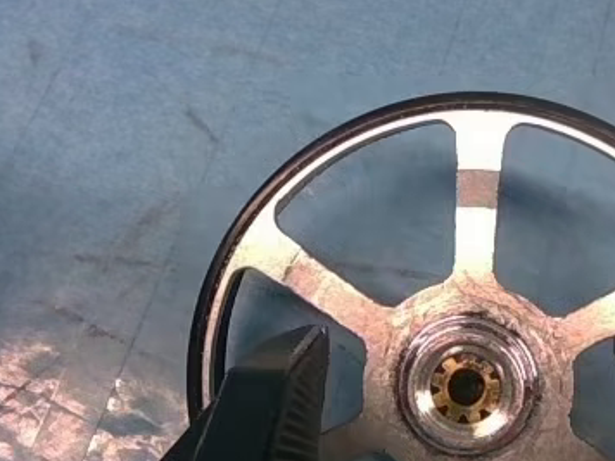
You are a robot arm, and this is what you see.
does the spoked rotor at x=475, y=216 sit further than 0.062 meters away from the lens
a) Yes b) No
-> a
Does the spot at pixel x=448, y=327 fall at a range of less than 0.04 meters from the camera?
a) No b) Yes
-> a
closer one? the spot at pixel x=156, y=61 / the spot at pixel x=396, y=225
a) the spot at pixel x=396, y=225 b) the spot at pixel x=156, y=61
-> a
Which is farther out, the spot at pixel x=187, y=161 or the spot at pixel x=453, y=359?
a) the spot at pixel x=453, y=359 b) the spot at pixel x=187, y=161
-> b
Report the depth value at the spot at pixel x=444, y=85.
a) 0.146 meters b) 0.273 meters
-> a
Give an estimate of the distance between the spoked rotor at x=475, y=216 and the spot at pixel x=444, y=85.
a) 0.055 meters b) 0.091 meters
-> a
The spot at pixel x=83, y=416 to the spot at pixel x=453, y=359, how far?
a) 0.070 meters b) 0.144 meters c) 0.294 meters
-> a
